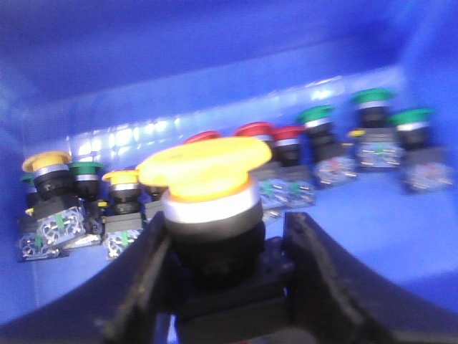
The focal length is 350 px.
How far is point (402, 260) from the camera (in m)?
0.33
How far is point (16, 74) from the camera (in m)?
0.31
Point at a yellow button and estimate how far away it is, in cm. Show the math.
Position in the image: (202, 170)
Edge pixels: (143, 184), (271, 155)
Size in pixels = √((271 − 143)² + (184 − 155)²) = 131 px
Physical size ≈ 3.3 cm
Depth = focal length × physical size ÷ size in pixels = 350 × 3.3 ÷ 131 = 8.8 cm
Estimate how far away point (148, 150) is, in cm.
36.2
